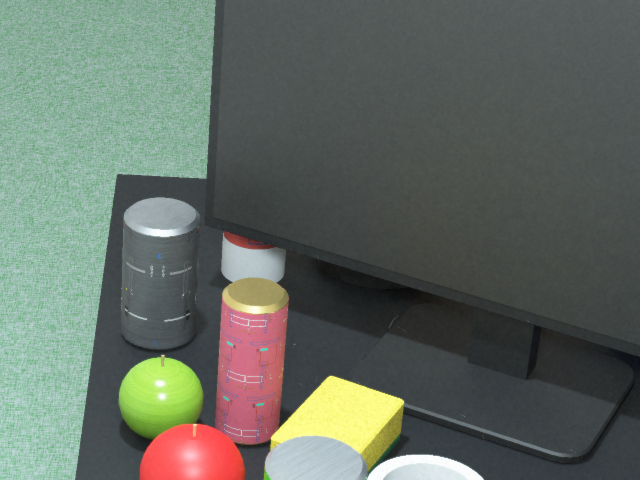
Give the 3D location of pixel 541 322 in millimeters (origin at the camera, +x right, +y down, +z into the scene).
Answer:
(188, 70, 1658)

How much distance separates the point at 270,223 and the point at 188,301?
104 millimetres

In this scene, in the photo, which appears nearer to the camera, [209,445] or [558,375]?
[209,445]

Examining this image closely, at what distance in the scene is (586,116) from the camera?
61.31 inches

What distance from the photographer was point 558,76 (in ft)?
5.096

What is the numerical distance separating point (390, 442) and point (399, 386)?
86 mm

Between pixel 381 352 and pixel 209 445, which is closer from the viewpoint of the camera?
pixel 209 445

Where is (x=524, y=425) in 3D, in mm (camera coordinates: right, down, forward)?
(172, 156, 1641)

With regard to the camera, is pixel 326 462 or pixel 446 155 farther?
pixel 446 155

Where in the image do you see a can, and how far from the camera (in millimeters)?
(159, 273), 1674 millimeters

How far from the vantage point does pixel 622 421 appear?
1.675 meters

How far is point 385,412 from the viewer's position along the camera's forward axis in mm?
1589

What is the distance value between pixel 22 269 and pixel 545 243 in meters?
1.716

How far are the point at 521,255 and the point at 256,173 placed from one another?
0.821ft

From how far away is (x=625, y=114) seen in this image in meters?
1.542

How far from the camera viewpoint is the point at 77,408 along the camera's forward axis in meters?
2.866

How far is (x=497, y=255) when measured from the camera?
64.90 inches

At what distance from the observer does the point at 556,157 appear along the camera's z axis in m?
1.585
